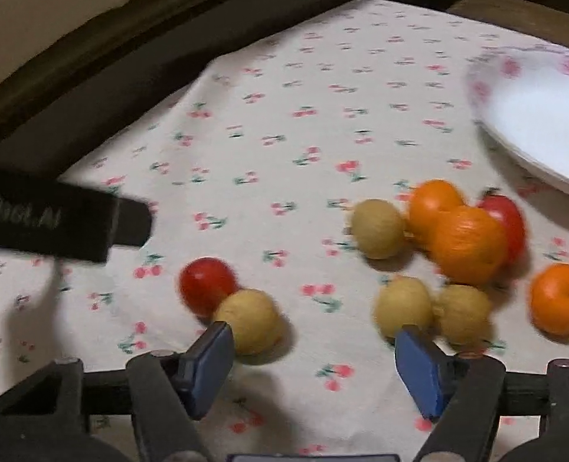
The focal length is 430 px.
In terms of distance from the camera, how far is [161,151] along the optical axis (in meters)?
0.283

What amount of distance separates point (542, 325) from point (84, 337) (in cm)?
22.3

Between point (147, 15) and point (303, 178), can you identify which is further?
point (147, 15)

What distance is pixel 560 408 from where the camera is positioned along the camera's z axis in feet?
0.210

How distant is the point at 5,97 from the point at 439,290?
0.308 m

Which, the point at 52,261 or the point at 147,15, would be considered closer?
the point at 52,261

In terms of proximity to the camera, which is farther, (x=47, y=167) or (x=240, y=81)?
(x=240, y=81)

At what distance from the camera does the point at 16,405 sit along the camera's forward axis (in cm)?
6.6

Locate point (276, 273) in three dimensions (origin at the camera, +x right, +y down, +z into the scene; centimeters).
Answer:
(-0.4, 2.2, 22.3)

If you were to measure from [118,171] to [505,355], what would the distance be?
262mm

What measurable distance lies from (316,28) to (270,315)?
33.4 centimetres

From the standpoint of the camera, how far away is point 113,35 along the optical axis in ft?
1.006

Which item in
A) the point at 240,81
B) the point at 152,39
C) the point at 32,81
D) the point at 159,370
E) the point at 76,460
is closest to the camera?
the point at 76,460

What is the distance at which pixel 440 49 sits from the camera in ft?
1.217

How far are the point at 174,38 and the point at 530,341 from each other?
332mm

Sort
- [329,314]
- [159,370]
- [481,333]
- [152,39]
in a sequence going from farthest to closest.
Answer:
[152,39]
[329,314]
[481,333]
[159,370]

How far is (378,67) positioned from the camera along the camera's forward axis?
13.78 inches

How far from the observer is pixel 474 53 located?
1.189 feet

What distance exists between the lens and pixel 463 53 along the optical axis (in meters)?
0.364

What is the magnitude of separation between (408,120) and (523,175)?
0.297ft

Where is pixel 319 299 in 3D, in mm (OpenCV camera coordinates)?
(17, 33, 210)

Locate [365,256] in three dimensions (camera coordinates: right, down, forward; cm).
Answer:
(4.1, 1.3, 22.3)

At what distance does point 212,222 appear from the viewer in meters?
0.250
